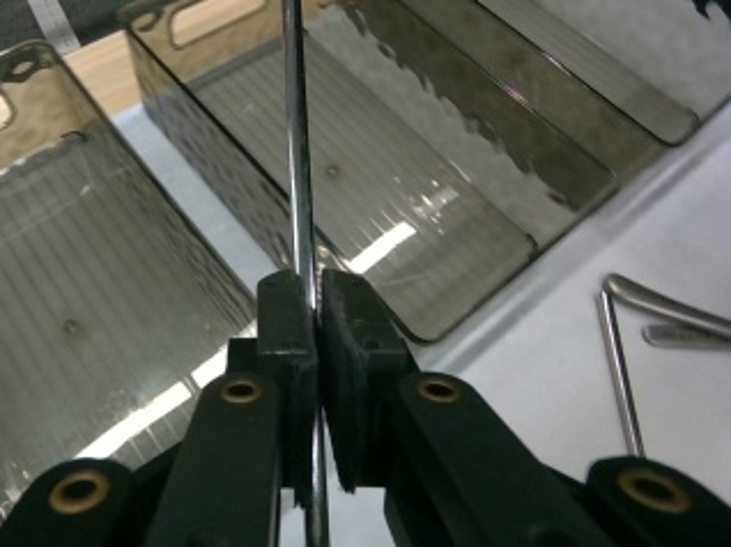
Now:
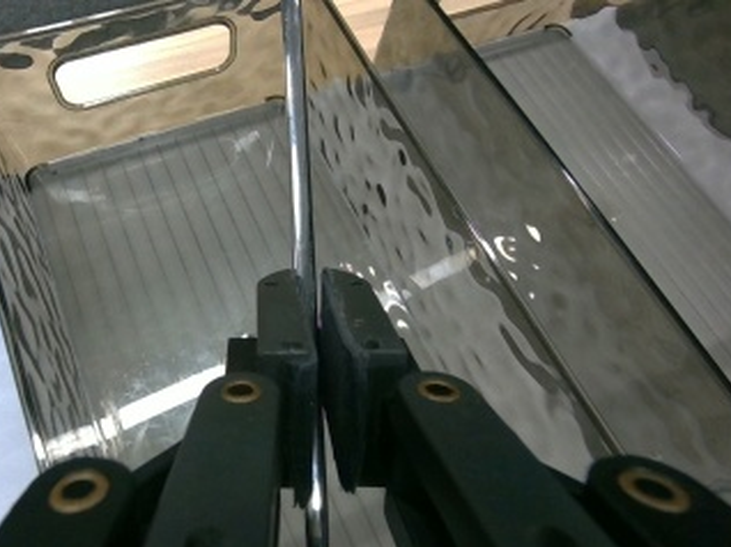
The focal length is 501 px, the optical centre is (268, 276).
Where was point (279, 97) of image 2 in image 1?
[73, 132]
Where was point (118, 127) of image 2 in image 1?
out of view
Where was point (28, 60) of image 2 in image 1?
out of view
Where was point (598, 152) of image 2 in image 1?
[337, 120]
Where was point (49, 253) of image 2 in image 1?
out of view
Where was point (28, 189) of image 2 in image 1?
out of view
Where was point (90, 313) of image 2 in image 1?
out of view
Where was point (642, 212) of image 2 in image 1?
[373, 159]
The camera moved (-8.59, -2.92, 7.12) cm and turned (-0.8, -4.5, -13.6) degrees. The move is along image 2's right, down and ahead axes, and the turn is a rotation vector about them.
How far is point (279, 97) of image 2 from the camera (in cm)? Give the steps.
Match in image 1: (73, 132)
Lens distortion: small
Corrected for the turn = (73, 132) rotated by (0.8, 4.5, 13.6) degrees = (155, 92)
Disparity in x = 155 - 279 = -124 px
Pixels from centre = 155 - 268 = -113 px
Depth = (focal length * move right - pixels from centre * move ahead) / disparity = (501 * (-8.59) - (-113) * 7.12) / (-124) = (-4303.59 - (-804.56)) / (-124) = -3499.03 / (-124) = 28.2 cm
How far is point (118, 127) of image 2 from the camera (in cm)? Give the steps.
Match in image 1: out of view, so can't triangulate
Estimated depth ~ 25.5 cm
